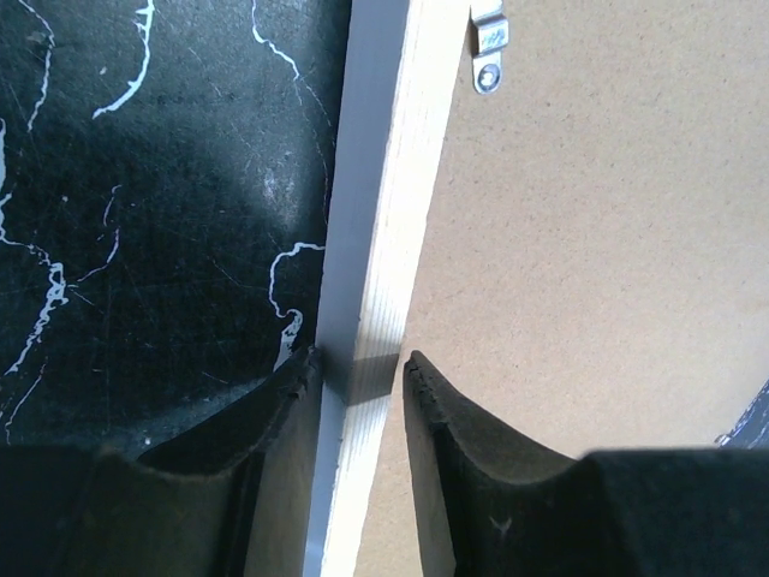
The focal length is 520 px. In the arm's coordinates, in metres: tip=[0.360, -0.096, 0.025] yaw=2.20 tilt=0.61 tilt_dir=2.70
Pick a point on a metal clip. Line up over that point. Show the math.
Metal clip: pixel (493, 42)
Where the gripper would land: (361, 355)
Error right in the picture: about 0.033 m
Error up in the picture: about 0.080 m
Picture right, in the arm's axes = (cos(yaw), sin(yaw)) = (cos(2.20), sin(2.20)) = (-0.589, 0.808)
Picture up, in the arm's axes = (-sin(yaw), cos(yaw)) = (-0.808, -0.589)
Move = error right * picture right + error up * picture up = 0.033 * (-0.589, 0.808) + 0.080 * (-0.808, -0.589) = (-0.084, -0.020) m
Target = tip + move = (0.360, -0.096) + (-0.084, -0.020) = (0.276, -0.116) m
Length of the move = sqrt((-0.084)^2 + (-0.020)^2) = 0.086 m
Lined up before moving (within 0.02 m)? 0.086 >= 0.02, so no
